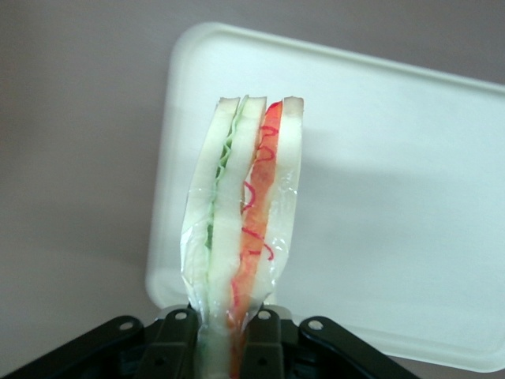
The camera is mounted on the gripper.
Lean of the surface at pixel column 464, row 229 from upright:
90°
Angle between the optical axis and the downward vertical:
15°
